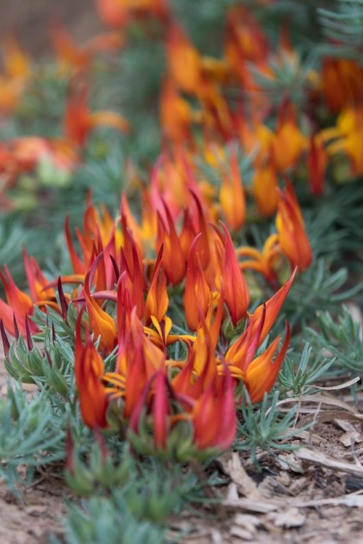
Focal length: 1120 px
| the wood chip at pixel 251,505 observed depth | 34 cm |
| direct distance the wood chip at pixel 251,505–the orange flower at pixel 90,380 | 6 cm |
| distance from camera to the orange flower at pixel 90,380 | 32 cm |
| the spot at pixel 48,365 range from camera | 35 cm |
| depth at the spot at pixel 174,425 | 32 cm |
